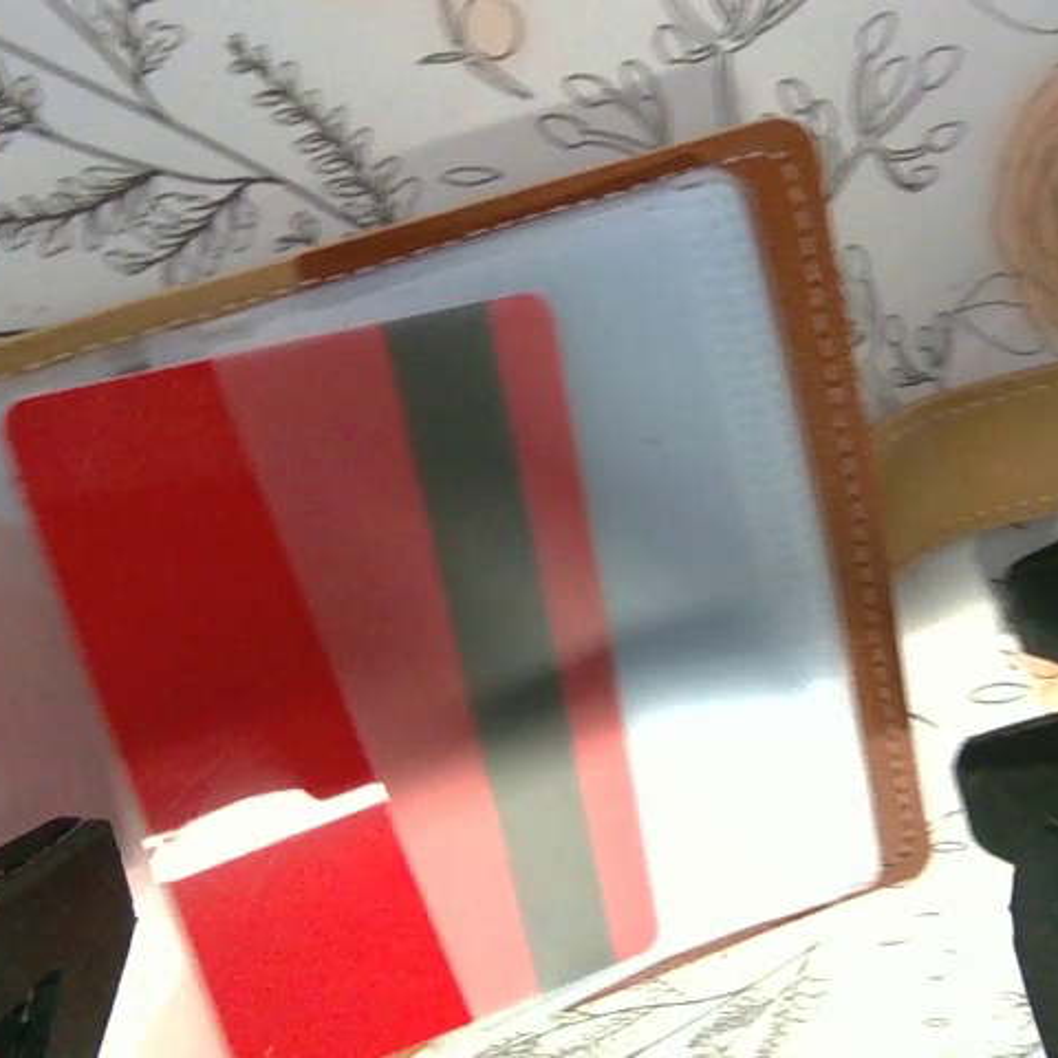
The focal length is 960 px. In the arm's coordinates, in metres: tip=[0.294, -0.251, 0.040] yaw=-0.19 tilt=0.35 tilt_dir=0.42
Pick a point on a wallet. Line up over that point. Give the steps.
Wallet: at (347, 571)
Spot straight below the gripper: (527, 781)
Offset right in the picture ≈ -0.019 m
Offset up in the picture ≈ 0.028 m
Picture right, in the arm's axes = (cos(yaw), sin(yaw)) = (cos(-0.19), sin(-0.19)) = (0.982, -0.189)
Picture up, in the arm's axes = (-sin(yaw), cos(yaw)) = (0.189, 0.982)
Move = offset right · picture right + offset up · picture up = -0.019 · (0.982, -0.189) + 0.028 · (0.189, 0.982) = (-0.013, 0.031) m
Target = tip + move = (0.294, -0.251) + (-0.013, 0.031) = (0.281, -0.220) m
Length of the move = √((-0.013)² + 0.031²) = 0.034 m
Lined up already (within 0.02 m)? 0.034 ≥ 0.02, so no
